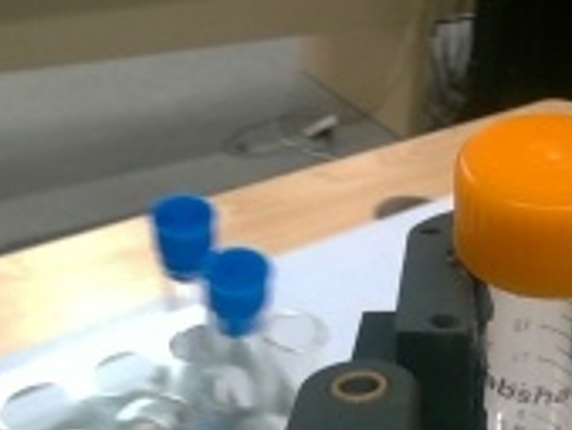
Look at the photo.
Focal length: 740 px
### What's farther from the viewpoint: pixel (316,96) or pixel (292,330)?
pixel (316,96)

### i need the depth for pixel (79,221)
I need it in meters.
1.69

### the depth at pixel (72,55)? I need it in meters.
1.55

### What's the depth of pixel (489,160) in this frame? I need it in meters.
0.09

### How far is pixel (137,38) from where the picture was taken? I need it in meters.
1.60

